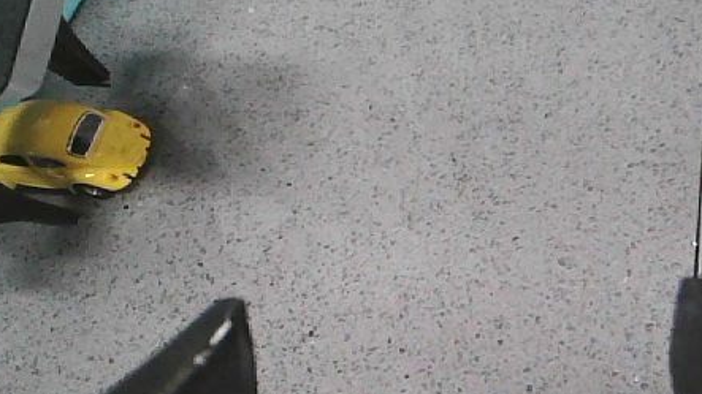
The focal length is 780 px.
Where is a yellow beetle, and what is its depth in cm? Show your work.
Position in the image: (41, 143)
Opposite edges: (53, 189), (63, 102)
Apparent size = sqrt((63 - 53)^2 + (189 - 102)^2) = 88 px
Actual size: about 4.6 cm
Distance from the camera = focal length * actual size / apparent size = 780 * 4.6 / 88 = 40.8 cm
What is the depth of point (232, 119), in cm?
43.6
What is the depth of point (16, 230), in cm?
42.6
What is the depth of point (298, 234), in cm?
38.6
